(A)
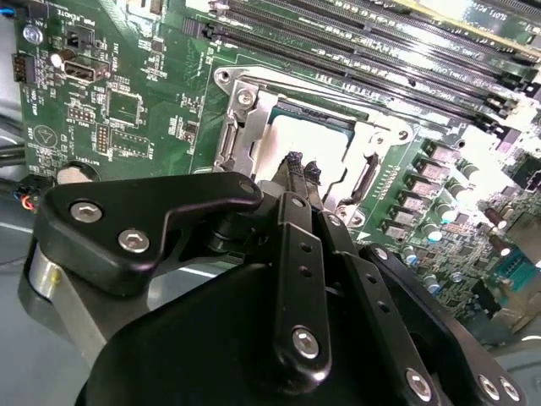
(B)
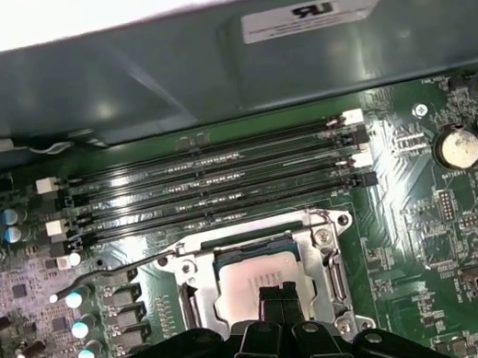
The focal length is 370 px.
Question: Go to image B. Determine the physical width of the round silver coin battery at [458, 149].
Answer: Somewhere near 2.2 cm.

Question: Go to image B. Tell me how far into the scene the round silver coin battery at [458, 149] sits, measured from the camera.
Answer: Its depth is about 18.3 cm.

